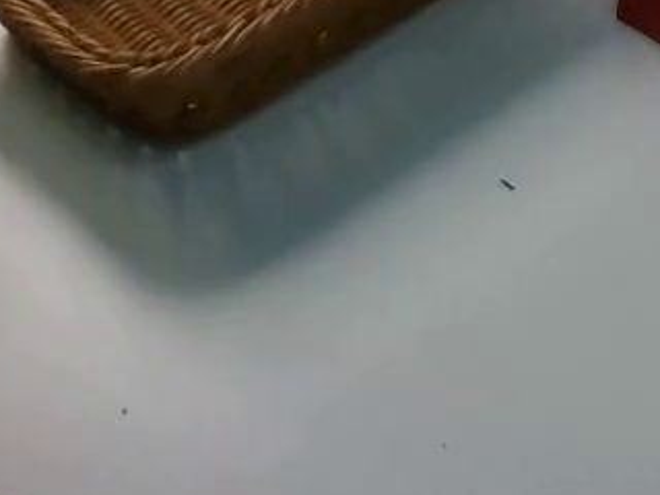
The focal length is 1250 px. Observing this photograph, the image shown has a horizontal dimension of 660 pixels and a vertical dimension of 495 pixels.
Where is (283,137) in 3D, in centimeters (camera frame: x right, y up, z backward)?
(-2.1, 5.1, -57.8)

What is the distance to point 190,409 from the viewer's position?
1.554ft

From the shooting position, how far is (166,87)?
1.696 feet

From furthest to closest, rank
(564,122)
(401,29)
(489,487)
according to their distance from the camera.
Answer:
(401,29), (564,122), (489,487)

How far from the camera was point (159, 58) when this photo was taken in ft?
1.674

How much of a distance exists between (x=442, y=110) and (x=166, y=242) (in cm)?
14.5

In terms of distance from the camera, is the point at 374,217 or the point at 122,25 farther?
the point at 122,25

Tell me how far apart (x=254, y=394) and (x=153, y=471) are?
0.048 metres

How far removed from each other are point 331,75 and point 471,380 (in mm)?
195

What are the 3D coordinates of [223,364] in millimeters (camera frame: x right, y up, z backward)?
(-41, -45, -488)

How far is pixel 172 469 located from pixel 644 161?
24.9 centimetres

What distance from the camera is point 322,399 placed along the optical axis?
473 mm

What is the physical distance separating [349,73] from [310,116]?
0.117 feet

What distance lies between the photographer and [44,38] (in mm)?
525

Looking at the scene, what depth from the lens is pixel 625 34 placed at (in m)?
0.618

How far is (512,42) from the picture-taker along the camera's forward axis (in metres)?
0.617

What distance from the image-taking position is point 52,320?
509 mm

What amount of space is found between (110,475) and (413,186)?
18.6 centimetres

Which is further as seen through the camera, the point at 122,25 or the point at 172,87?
the point at 122,25

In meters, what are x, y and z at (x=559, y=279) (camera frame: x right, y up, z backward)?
(0.094, -0.013, -0.508)

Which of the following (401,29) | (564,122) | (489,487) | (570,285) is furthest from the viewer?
(401,29)

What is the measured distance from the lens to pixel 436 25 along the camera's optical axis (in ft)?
2.068

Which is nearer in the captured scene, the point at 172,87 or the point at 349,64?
the point at 172,87
